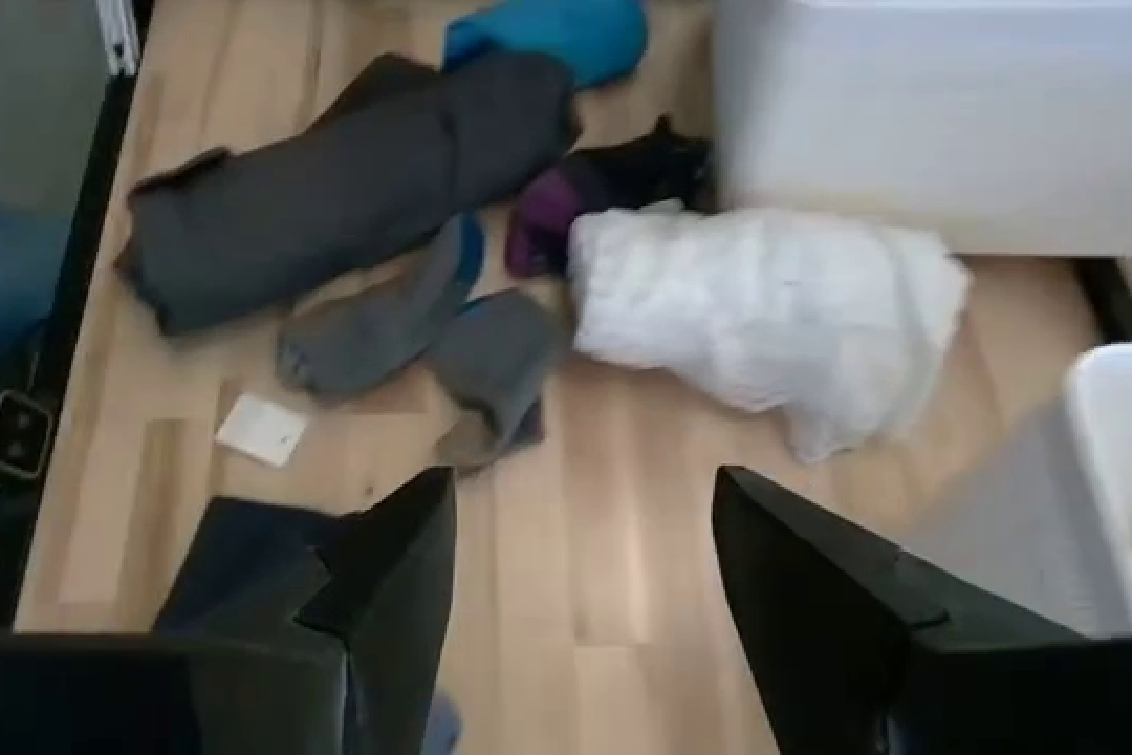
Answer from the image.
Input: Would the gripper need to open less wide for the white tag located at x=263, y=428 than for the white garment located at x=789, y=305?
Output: yes
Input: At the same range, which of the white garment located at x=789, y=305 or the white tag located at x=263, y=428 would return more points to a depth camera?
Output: the white garment
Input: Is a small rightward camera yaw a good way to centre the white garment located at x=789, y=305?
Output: yes
